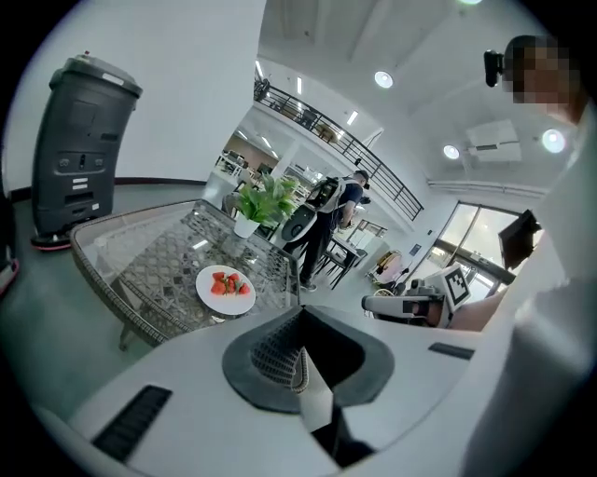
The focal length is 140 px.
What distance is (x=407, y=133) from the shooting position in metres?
3.648

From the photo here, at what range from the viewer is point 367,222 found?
509.0 centimetres

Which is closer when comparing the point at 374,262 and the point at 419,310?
the point at 419,310

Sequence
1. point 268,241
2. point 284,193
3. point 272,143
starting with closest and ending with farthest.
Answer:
1. point 284,193
2. point 268,241
3. point 272,143

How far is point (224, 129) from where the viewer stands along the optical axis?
6.783 ft

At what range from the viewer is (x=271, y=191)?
1.727ft

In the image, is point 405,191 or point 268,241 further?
point 405,191

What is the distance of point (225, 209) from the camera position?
2.444 ft

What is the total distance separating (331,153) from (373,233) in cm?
321.4

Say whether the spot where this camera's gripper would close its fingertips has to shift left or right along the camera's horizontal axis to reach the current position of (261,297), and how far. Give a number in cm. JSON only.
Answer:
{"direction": "left", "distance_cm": 12.5}

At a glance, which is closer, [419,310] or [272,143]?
[419,310]

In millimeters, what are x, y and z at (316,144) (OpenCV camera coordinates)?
(526, -3038, 4092)

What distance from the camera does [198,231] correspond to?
1.451 ft

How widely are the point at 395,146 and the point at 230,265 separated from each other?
646.6 cm

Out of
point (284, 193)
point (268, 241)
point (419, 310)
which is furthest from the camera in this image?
point (268, 241)

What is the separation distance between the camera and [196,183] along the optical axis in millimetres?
2334

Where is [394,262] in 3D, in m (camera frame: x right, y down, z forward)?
(3.214, 0.848, 4.290)

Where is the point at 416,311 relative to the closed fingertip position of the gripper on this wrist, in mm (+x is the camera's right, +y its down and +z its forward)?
(169, 60, 54)

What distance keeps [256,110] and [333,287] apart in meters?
5.737

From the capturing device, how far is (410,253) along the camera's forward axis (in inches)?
166.91

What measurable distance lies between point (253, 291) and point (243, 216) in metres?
0.321

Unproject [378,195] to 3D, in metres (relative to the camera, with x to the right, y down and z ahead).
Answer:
(2.669, -1.466, 4.377)

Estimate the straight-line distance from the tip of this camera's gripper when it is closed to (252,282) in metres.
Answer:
0.367

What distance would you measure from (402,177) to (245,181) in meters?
5.472

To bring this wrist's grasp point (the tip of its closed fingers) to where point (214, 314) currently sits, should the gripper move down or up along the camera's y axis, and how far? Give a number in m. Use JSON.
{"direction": "down", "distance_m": 0.115}

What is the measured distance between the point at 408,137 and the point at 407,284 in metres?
5.282

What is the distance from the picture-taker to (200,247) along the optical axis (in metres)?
0.392
